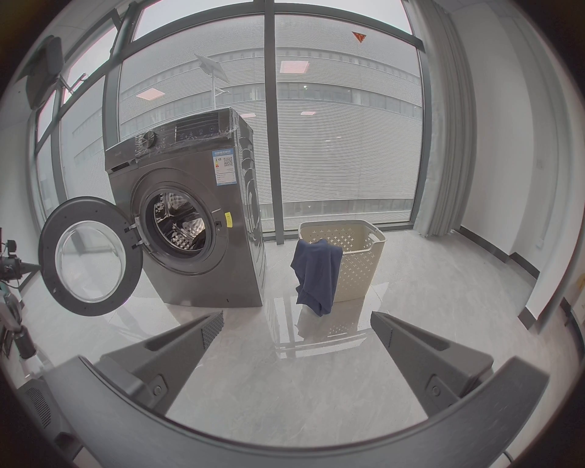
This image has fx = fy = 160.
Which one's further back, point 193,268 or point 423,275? Point 423,275.
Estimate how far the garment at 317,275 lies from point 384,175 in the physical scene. 49.9in.
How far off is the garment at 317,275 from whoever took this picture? 22.9in.
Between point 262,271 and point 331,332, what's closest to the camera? Point 331,332.
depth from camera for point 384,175 51.6in.
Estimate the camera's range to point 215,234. 21.4in.
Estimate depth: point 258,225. 32.5in.
